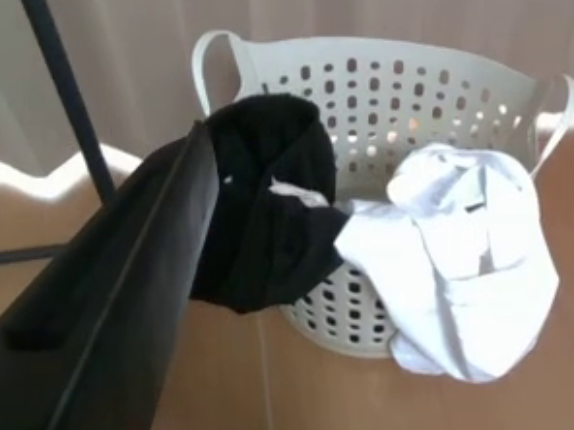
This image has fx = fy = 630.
(1) Given the spot at pixel (472, 103) and the spot at pixel (367, 214), return the one closer to the camera.
1: the spot at pixel (367, 214)
2: the spot at pixel (472, 103)
Solution: 1
(2) Given the spot at pixel (274, 84) and the spot at pixel (567, 179), return the one closer to the camera.
1: the spot at pixel (567, 179)
2: the spot at pixel (274, 84)
Solution: 2
(3) Given the spot at pixel (109, 157) and the spot at pixel (291, 219), return the one closer to the camera.
1: the spot at pixel (291, 219)
2: the spot at pixel (109, 157)
Solution: 1
